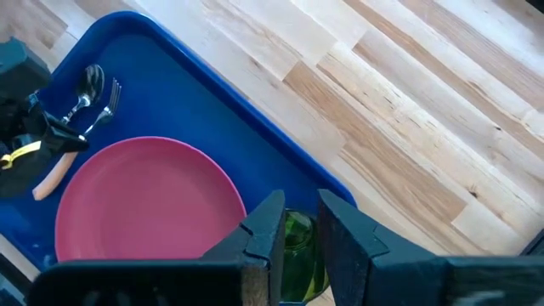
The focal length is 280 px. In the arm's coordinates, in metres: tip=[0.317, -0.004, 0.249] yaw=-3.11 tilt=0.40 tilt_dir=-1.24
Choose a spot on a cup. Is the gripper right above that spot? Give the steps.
Cup: at (297, 247)
Going straight down, the gripper lands at: (309, 171)
Gap right in the image ≈ -0.015 m
Gap up in the image ≈ -0.099 m
Image right, in the arm's axes = (cos(yaw), sin(yaw)) = (cos(-3.11), sin(-3.11)) = (-1.000, -0.032)
Image up, in the arm's axes = (-sin(yaw), cos(yaw)) = (0.032, -1.000)
Move = gap right · image right + gap up · image up = -0.015 · (-1.000, -0.032) + (-0.099) · (0.032, -1.000) = (0.012, 0.099) m
Goal = tip + move = (0.317, -0.004) + (0.012, 0.099) = (0.329, 0.095) m
Length of the move = √(0.012² + 0.099²) = 0.100 m
Lined up (within 0.02 m)? 0.100 ≥ 0.02, so no
